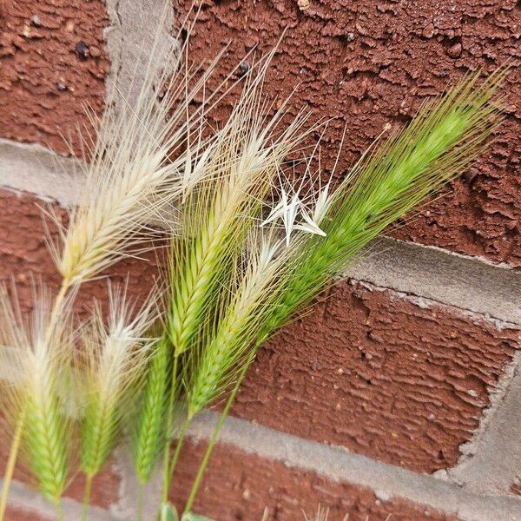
<question>How far does the camera sit from the red brick near (380, 376)? Answer in centimetres.</question>
<answer>23.4 centimeters</answer>
